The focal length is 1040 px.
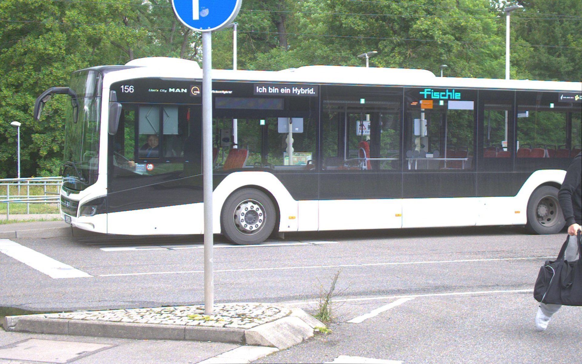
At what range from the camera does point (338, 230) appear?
58.0ft

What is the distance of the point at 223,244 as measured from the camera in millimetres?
17268

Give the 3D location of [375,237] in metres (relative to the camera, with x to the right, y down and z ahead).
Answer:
(1.55, 1.06, 18.78)

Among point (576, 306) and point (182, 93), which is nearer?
point (576, 306)

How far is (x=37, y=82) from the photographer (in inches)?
2293

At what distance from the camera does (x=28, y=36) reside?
6521cm

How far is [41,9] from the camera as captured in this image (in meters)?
59.2

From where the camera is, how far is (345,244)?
17.5 m

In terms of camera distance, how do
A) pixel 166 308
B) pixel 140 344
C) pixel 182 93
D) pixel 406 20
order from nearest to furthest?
pixel 140 344 < pixel 166 308 < pixel 182 93 < pixel 406 20

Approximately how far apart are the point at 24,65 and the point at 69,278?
51.1m

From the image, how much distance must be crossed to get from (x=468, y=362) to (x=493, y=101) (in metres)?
11.6

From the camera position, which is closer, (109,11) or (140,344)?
(140,344)

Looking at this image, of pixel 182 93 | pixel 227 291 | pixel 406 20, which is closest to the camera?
pixel 227 291

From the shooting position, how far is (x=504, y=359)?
7.88m

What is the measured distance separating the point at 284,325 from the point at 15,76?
54.6 metres

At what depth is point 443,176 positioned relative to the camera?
60.3 ft

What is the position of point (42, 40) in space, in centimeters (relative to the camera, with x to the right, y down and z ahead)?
(-1409, -784, 5934)

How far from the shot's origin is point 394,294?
36.8 ft

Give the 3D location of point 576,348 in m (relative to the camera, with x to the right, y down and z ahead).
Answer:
(2.32, 1.37, 8.39)

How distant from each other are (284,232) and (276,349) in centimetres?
973

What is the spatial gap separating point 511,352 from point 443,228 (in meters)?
10.4

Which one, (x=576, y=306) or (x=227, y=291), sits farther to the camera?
(x=227, y=291)

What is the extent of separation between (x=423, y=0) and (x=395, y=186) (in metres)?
28.9
